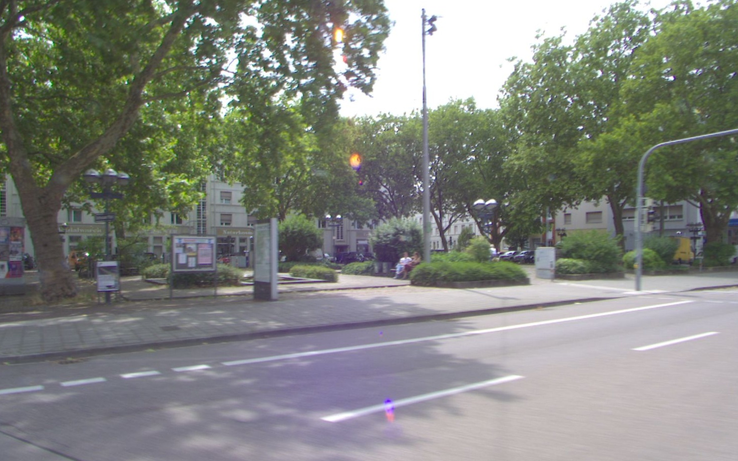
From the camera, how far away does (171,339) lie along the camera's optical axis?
29.3 feet

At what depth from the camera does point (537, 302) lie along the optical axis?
15.3 meters

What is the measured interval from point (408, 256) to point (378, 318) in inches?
604

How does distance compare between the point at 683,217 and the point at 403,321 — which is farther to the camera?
the point at 683,217

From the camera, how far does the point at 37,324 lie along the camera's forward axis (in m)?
10.5

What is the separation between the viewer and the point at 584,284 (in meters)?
22.7

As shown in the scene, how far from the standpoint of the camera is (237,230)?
6876 centimetres

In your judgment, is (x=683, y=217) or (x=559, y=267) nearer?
(x=559, y=267)

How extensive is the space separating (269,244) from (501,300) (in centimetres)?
742

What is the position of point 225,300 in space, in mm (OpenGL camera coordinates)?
(-4456, -2089, -15115)

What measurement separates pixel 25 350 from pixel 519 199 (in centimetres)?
4577

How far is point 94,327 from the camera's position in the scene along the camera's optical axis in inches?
399

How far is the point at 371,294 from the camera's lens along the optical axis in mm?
16918

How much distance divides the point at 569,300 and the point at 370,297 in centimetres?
644

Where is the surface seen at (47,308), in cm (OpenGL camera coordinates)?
(-921, -214, -1396)

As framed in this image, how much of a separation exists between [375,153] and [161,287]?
35.1 metres

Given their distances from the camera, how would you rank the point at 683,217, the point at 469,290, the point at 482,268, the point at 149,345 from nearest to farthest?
the point at 149,345
the point at 469,290
the point at 482,268
the point at 683,217

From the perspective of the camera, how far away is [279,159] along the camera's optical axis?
786 inches

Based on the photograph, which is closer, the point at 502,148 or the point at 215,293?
the point at 215,293

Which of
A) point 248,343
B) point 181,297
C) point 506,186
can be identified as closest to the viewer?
point 248,343

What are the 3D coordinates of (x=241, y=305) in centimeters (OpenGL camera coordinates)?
(-356, -201, -1355)

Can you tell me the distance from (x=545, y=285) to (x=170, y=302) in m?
16.0

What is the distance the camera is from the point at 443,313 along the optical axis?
12.7 metres
